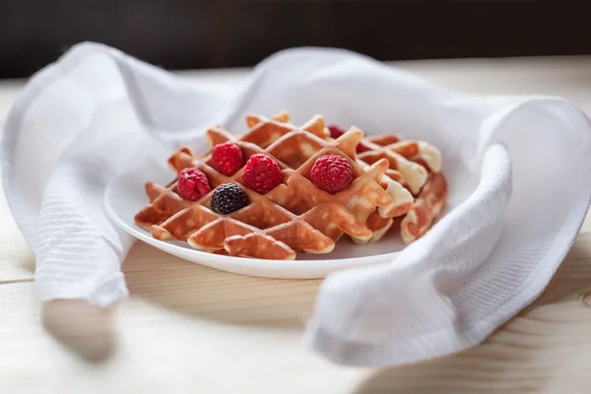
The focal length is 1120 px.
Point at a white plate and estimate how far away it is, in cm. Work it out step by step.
Pixel: (299, 267)
Edges: (104, 202), (388, 261)
Apparent size = sqrt((388 - 104)^2 + (261 - 202)^2) = 290 px
Physical size ≈ 17.5 cm
Distance from the camera = focal length * physical size / apparent size = 1120 * 17.5 / 290 = 67.6 cm
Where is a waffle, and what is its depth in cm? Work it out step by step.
Pixel: (285, 203)
Edges: (137, 213), (401, 185)
Apparent size = sqrt((401 - 137)^2 + (213 - 185)^2) = 265 px
Physical size ≈ 16.1 cm
Distance from the camera = focal length * physical size / apparent size = 1120 * 16.1 / 265 = 68.0 cm
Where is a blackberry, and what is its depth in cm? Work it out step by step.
Pixel: (229, 199)
Edges: (212, 202), (245, 195)
Apparent size = sqrt((245 - 212)^2 + (202 - 195)^2) = 34 px
Physical size ≈ 2.1 cm
Distance from the camera = focal length * physical size / apparent size = 1120 * 2.1 / 34 = 69.2 cm
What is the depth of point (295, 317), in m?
0.608
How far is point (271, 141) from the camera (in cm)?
73.9
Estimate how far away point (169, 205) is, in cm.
70.2
